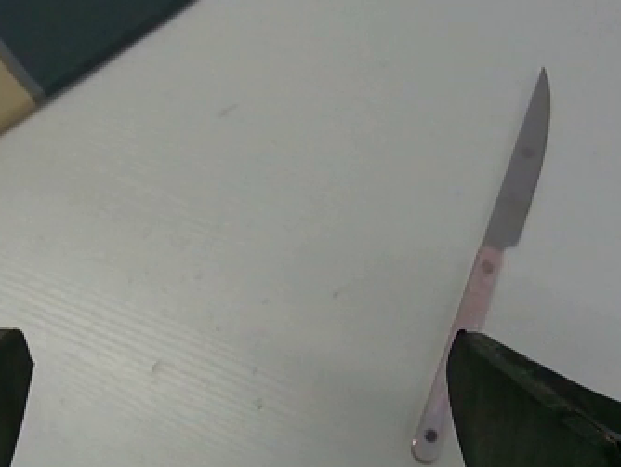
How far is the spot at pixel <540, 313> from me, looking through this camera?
From the viewpoint of this photo, the spot at pixel <540, 313> is 38.6 centimeters away.
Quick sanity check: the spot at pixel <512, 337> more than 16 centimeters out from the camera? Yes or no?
Yes.
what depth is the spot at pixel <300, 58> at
The distance between the lens and the spot at pixel <300, 58> is 42.0 centimeters.
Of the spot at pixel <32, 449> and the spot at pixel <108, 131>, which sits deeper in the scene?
Of the pair the spot at pixel <32, 449> and the spot at pixel <108, 131>, the one farther out is the spot at pixel <108, 131>.
